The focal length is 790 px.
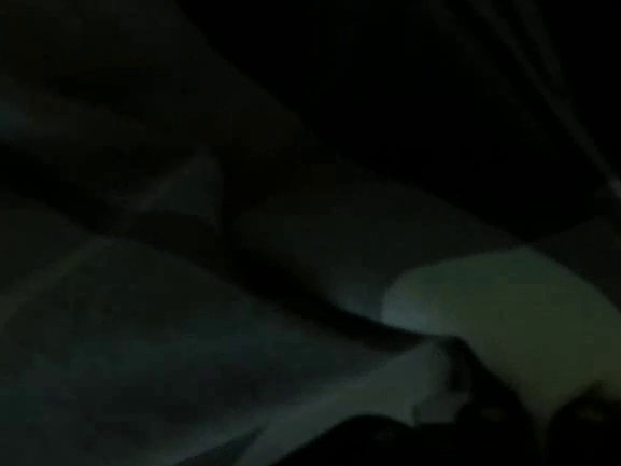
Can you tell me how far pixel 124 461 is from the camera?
146mm

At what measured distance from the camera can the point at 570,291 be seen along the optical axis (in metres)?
0.133

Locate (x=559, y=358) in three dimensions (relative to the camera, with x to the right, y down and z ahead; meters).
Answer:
(0.042, 0.021, 0.129)

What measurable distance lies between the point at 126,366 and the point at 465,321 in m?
0.062

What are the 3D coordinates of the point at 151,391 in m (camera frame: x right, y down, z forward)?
(-0.029, 0.029, 0.145)

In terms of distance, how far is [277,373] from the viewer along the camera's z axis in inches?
5.55

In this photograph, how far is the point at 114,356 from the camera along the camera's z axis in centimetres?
14.5

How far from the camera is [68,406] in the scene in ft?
0.480

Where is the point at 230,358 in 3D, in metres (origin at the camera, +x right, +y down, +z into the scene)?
(-0.014, 0.023, 0.142)

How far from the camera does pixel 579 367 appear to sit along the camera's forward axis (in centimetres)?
12.9

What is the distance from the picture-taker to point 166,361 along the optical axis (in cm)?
14.4

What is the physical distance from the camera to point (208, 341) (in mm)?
142

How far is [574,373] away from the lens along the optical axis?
0.129m
